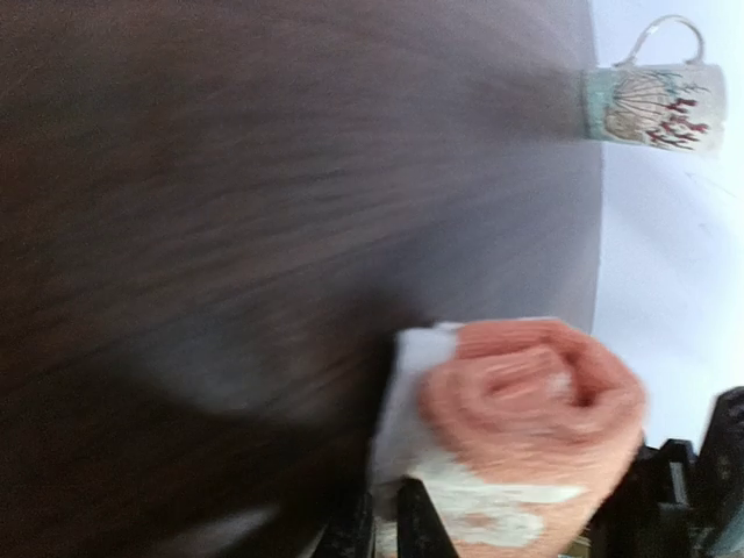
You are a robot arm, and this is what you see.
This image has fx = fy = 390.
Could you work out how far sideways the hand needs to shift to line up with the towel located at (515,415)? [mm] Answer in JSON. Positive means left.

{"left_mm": -29}

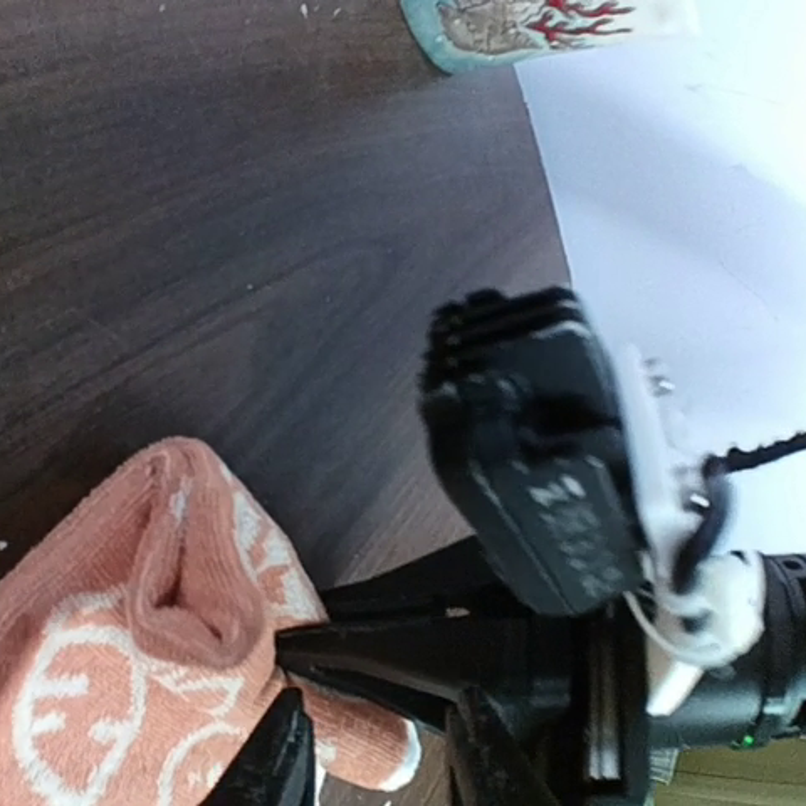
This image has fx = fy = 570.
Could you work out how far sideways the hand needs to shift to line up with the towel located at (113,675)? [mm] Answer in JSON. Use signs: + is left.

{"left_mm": 63}

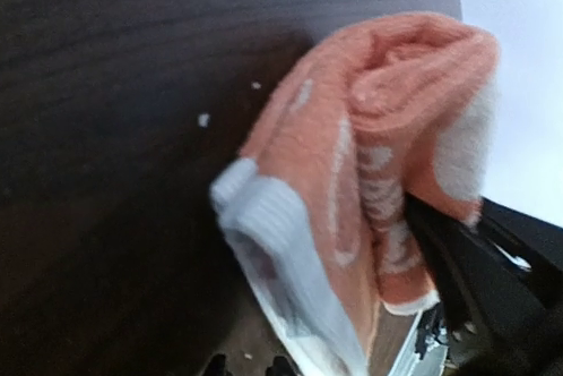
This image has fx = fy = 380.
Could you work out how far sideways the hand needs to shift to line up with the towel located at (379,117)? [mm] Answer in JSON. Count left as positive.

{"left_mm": -34}

